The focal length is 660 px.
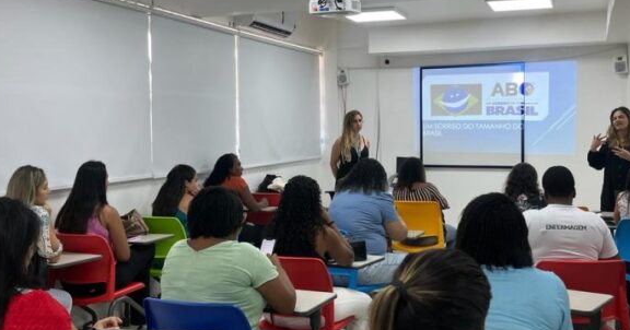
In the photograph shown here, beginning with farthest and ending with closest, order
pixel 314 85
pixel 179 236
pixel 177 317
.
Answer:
pixel 314 85, pixel 179 236, pixel 177 317

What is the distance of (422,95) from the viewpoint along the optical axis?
8746 millimetres

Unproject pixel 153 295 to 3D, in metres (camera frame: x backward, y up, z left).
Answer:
(-4.93, -0.96, 1.18)

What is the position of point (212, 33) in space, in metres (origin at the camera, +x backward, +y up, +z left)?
(-6.49, 1.30, 1.01)

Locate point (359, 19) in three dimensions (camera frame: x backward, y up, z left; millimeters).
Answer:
(-7253, 1627, -494)

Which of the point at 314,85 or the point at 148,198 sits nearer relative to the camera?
the point at 148,198

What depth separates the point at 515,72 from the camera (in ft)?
26.9

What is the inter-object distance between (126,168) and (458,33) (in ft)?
14.5

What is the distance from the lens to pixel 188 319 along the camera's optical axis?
2.32 meters

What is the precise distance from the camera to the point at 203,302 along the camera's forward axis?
7.79ft

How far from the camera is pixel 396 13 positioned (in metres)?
7.04

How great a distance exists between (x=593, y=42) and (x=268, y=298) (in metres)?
6.32

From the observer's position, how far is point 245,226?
5254mm

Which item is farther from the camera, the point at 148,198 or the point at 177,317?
the point at 148,198

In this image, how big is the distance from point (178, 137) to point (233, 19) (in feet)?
4.84

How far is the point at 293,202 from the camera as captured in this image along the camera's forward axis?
330 centimetres

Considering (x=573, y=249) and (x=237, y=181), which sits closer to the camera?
(x=573, y=249)

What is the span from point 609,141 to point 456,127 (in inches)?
128

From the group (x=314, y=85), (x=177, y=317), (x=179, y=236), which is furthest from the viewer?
(x=314, y=85)

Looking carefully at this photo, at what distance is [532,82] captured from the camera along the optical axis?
8165mm

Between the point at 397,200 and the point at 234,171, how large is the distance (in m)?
1.65

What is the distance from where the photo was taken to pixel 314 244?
3.28m

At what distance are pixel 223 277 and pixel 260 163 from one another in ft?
16.3
